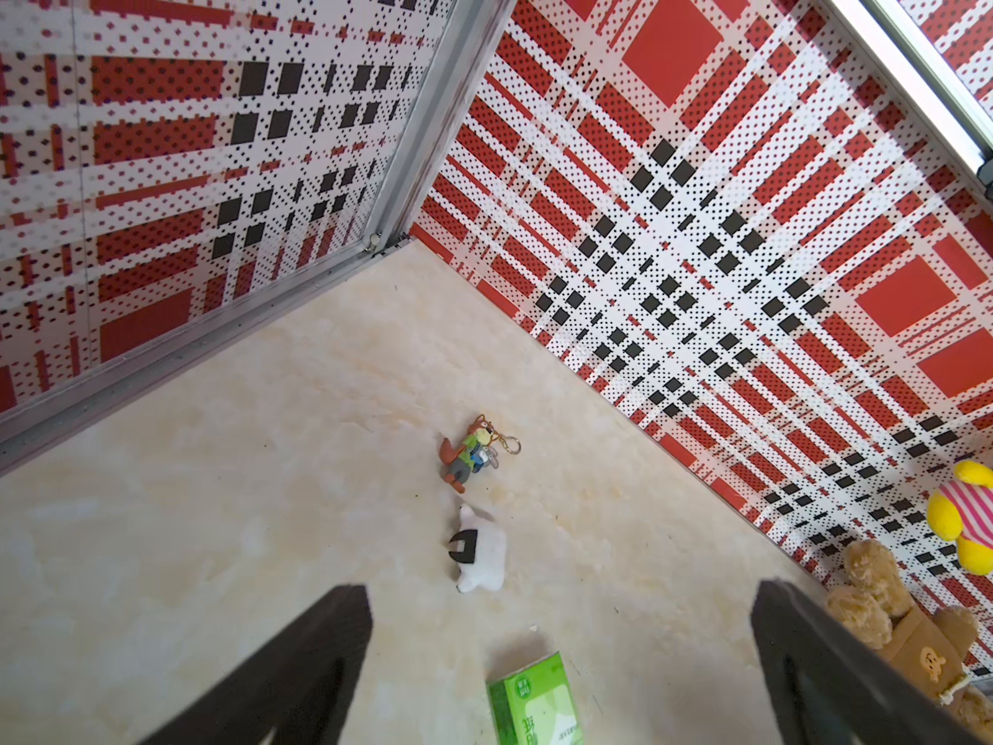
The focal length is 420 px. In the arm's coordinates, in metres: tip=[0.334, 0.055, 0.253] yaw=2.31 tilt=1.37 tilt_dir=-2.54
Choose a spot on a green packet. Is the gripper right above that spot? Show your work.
Green packet: pixel (535, 715)
Going straight down, the gripper lands: below the picture
Error right in the picture: about 0.136 m
Error up in the picture: about 0.032 m
Picture right, in the arm's axes = (cos(yaw), sin(yaw)) = (cos(2.31), sin(2.31)) = (-0.674, 0.739)
Picture up, in the arm's axes = (-sin(yaw), cos(yaw)) = (-0.739, -0.674)
Move = error right * picture right + error up * picture up = 0.136 * (-0.674, 0.739) + 0.032 * (-0.739, -0.674) = (-0.115, 0.079) m
New position = tip + move = (0.334, 0.055) + (-0.115, 0.079) = (0.219, 0.134) m
Length of the move = sqrt((-0.115)^2 + 0.079^2) = 0.140 m
Lined up (within 0.02 m)? 0.140 >= 0.02, so no
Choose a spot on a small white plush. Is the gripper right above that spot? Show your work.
Small white plush: pixel (476, 541)
Going straight down, the gripper lands: below the picture
Error right in the picture: about 0.074 m
Error up in the picture: about 0.129 m
Picture right, in the arm's axes = (cos(yaw), sin(yaw)) = (cos(2.31), sin(2.31)) = (-0.674, 0.739)
Picture up, in the arm's axes = (-sin(yaw), cos(yaw)) = (-0.739, -0.674)
Move = error right * picture right + error up * picture up = 0.074 * (-0.674, 0.739) + 0.129 * (-0.739, -0.674) = (-0.145, -0.032) m
New position = tip + move = (0.334, 0.055) + (-0.145, -0.032) = (0.189, 0.023) m
Length of the move = sqrt((-0.145)^2 + (-0.032)^2) = 0.148 m
Lined up (within 0.02 m)? 0.148 >= 0.02, so no
